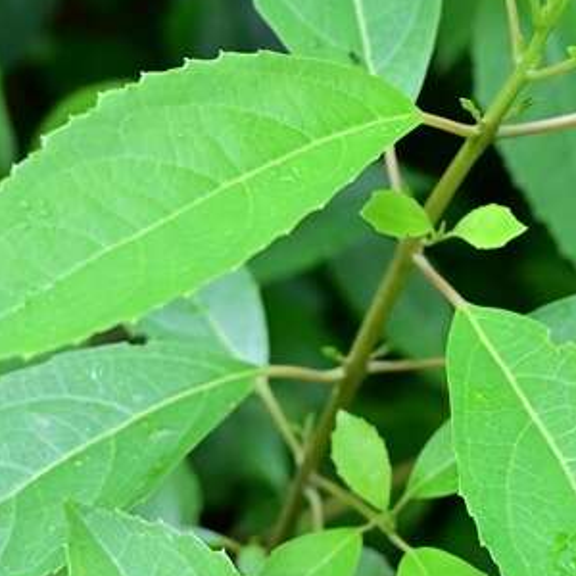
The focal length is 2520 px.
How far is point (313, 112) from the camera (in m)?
0.436
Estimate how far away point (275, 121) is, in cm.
43.1
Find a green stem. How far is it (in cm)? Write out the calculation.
Position in the image: (400, 275)
Edges: (271, 540), (546, 12)
Apparent span = sqrt((546 - 271)^2 + (540 - 12)^2) = 595 px
Physical span ≈ 10.9 cm
Distance = focal length * physical span / apparent span = 2520 * 10.9 / 595 = 46.2 cm
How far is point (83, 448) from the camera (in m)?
0.462
